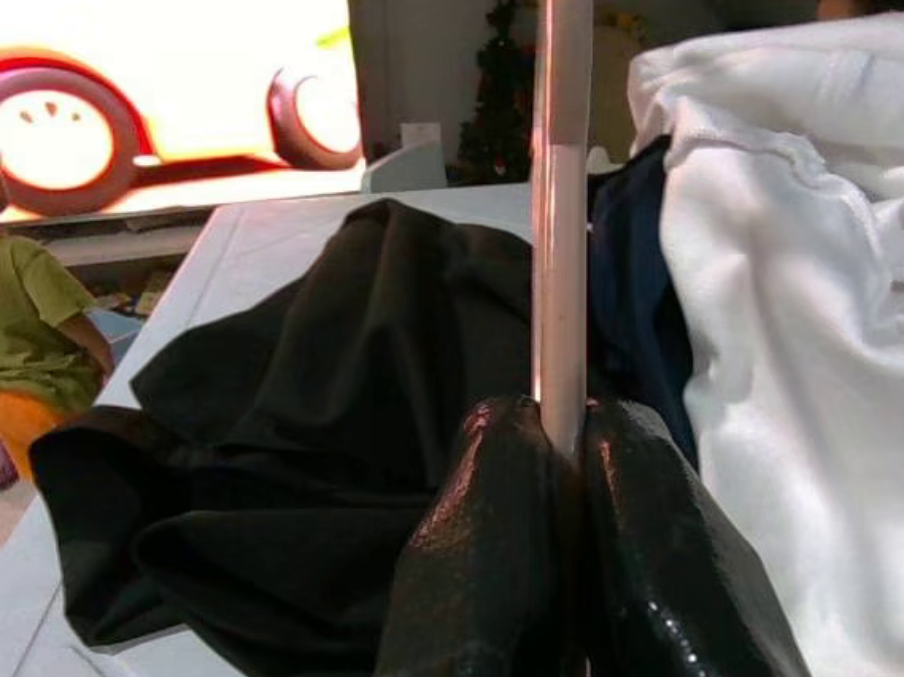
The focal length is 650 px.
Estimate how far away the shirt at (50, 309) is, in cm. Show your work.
Physical size ≈ 26.1 cm
Opposite edges: (50, 255), (50, 404)
Size in the image = 404 - 255 = 149 px
Distance = focal length × physical size / size in the image = 650 × 26.1 / 149 = 113.9 cm
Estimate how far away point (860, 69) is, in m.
0.234
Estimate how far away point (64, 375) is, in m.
1.117
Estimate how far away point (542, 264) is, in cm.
9.3
